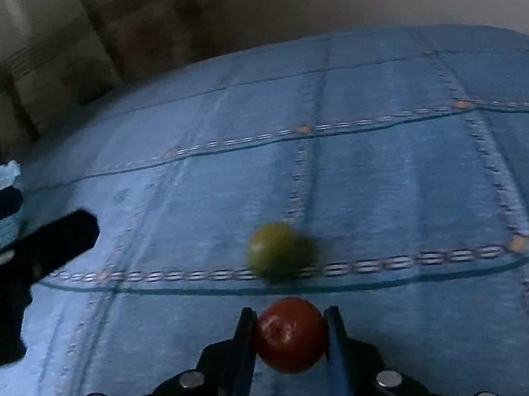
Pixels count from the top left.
Out of the red fruit near (x=290, y=336) and the blue bedspread near (x=426, y=181), closest to the camera is the red fruit.
To grasp the green fruit near (x=272, y=248), the gripper must open about 38 mm.
